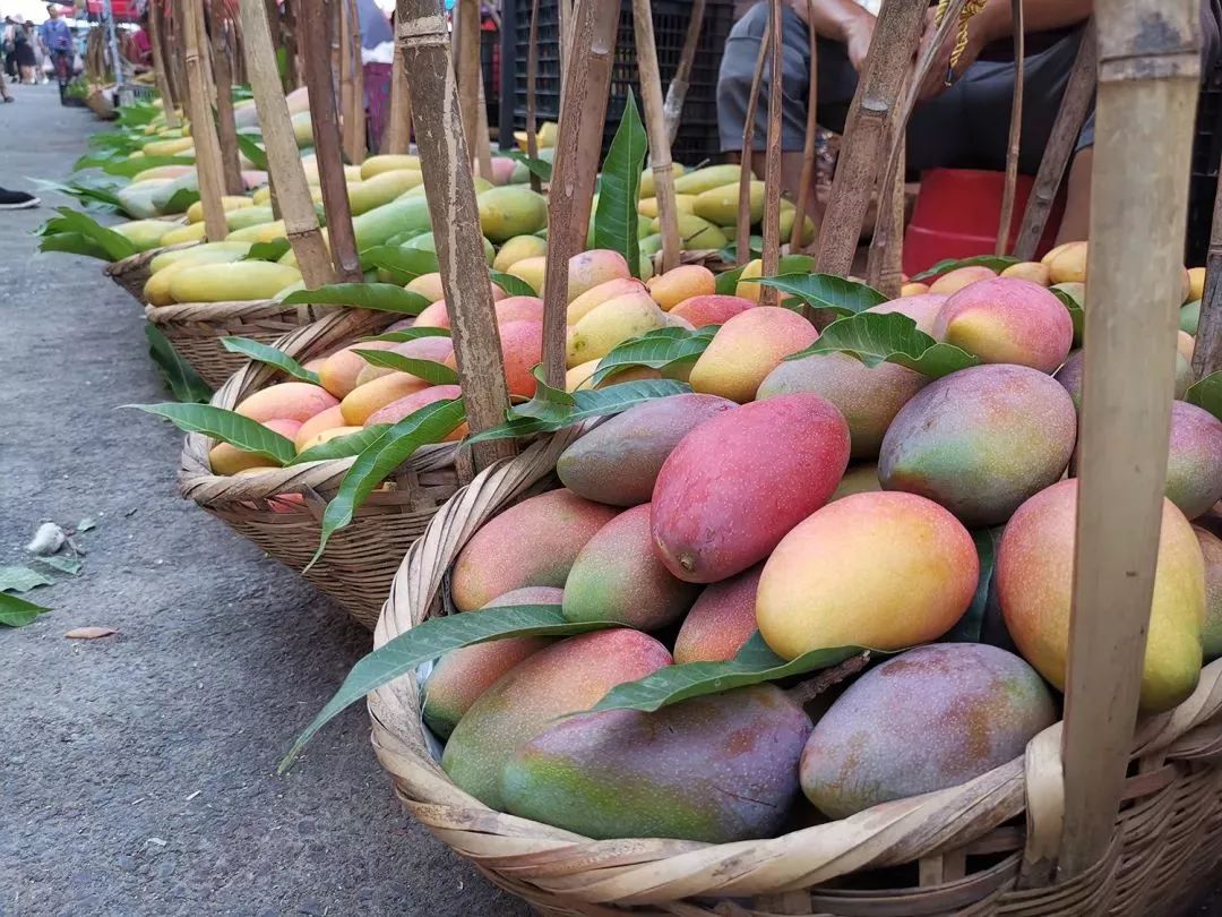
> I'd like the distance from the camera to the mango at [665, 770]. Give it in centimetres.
Roughly 60.8 centimetres
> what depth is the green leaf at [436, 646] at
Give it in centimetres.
Roughly 65.8 centimetres
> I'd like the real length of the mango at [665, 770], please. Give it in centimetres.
Roughly 12.4 centimetres
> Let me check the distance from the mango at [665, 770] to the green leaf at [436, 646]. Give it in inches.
Roughly 4.7 inches
